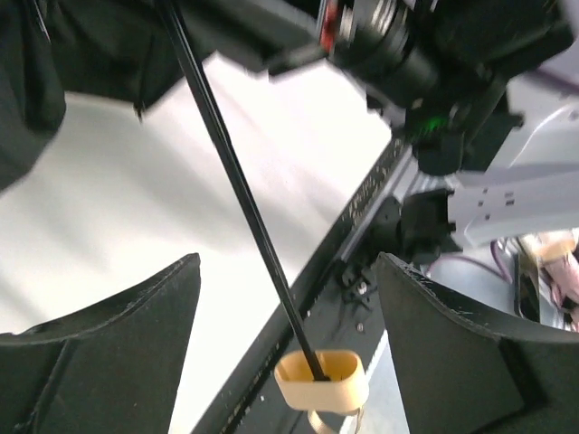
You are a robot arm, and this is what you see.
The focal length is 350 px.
1. I need to know which is nearer the camera, the point at (498, 17) or the point at (84, 338).
the point at (84, 338)
2. Who is nearer to the camera, the point at (227, 106) or the point at (327, 363)?
the point at (327, 363)
3. The point at (401, 325) further away than the point at (241, 387)? Answer yes or no.
no
4. Say whether the point at (355, 176) is located less than 40 centimeters from the camera that shot this. Answer yes or no.
no
5. What's the length of the vector from the point at (84, 338) to the point at (227, 106)?
46.9 centimeters
6. what's the real distance the point at (401, 325) to the point at (355, 176)
48.7 centimeters
